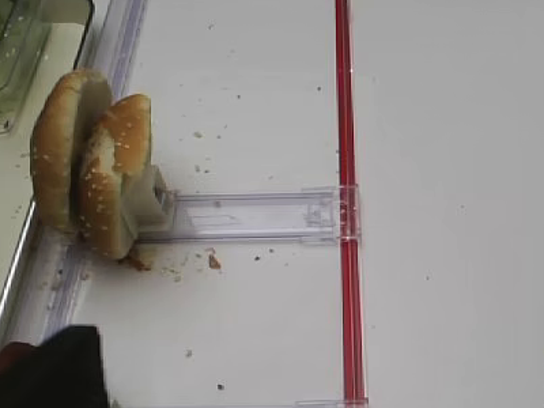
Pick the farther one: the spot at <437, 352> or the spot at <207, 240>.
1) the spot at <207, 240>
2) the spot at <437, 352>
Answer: 1
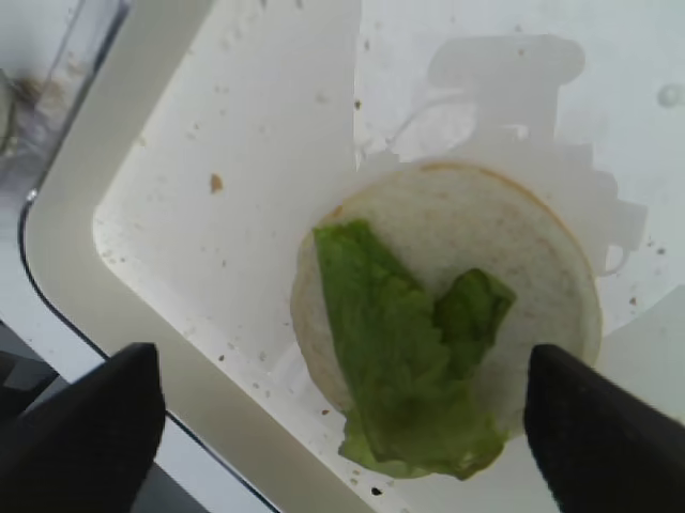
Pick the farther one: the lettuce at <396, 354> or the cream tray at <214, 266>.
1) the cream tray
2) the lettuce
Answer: 1
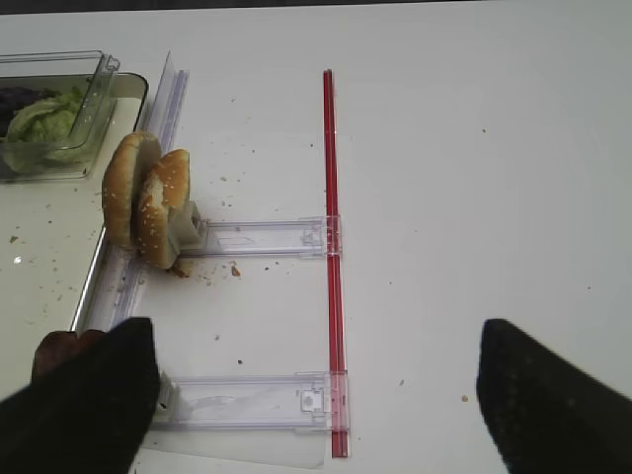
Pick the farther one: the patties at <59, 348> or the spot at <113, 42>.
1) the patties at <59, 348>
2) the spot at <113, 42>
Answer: 2
